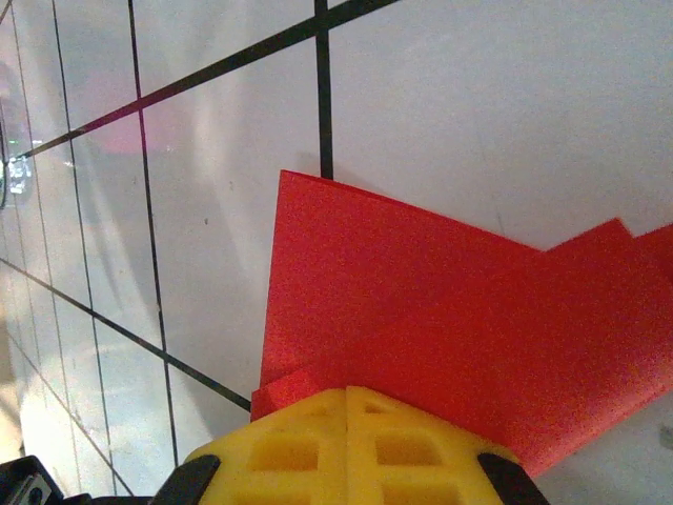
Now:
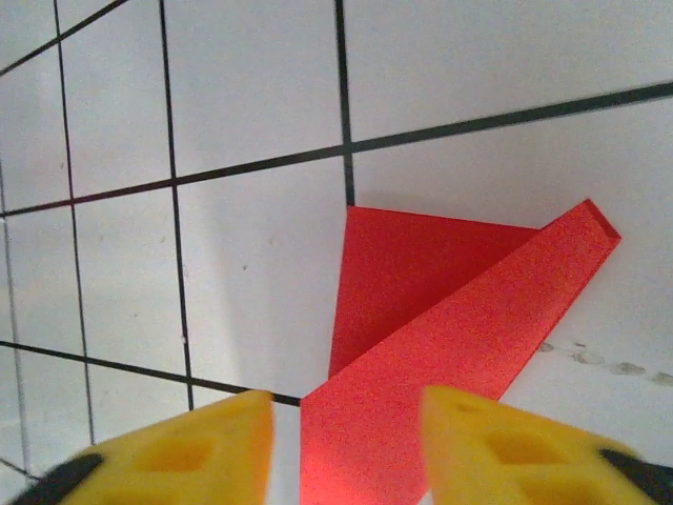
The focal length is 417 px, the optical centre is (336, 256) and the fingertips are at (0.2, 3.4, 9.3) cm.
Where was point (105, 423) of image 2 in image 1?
[111, 384]
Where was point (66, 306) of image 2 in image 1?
[76, 255]
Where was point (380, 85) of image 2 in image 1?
out of view
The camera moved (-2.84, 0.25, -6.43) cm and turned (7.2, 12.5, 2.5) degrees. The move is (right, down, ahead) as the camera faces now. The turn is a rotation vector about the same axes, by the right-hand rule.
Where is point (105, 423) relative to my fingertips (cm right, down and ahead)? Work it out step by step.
Same point in image 1: (111, 384)
Lens distortion: small
Corrected for the turn = (111, 384) rotated by (-7.2, -12.5, -2.5) degrees = (-34, 486)
Shift in x = -34 - 105 = -139 px
Pixels from centre = -34 - 336 = -370 px
Depth = (focal length · move right - pixels from centre · move ahead) / shift = (417 · (-2.84) - (-370) · (-6.43)) / (-139) = (-1184.28 - 2379.1) / (-139) = -3563.38 / (-139) = 25.6 cm
Right of the camera ≈ -14.3 cm
Down from the camera ≈ 10.4 cm
Offset = (right, down, depth) - fingertips = (-14.3, 10.4, 25.6) - (0.2, 3.4, 9.3) = (-14.5, 7.0, 16.3) cm
Between the fingers? no
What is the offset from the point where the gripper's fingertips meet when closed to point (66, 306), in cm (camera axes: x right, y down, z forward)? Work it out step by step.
Same point in image 1: (76, 255)
Lens distortion: small
Corrected for the turn = (76, 255) rotated by (-7.2, -12.5, -2.5) degrees = (-75, 329)
Shift in x = -75 - 66 = -141 px
Pixels from centre = -75 - 336 = -411 px
Depth = (focal length · move right - pixels from centre · move ahead) / shift = (417 · (-2.84) - (-411) · (-6.43)) / (-141) = (-1184.28 - 2642.73) / (-141) = -3827.01 / (-141) = 27.1 cm
Right of the camera ≈ -17.7 cm
Down from the camera ≈ 3.3 cm
Offset = (right, down, depth) - fingertips = (-17.7, 3.3, 27.1) - (0.2, 3.4, 9.3) = (-17.9, -0.1, 17.8) cm
Between the fingers? no
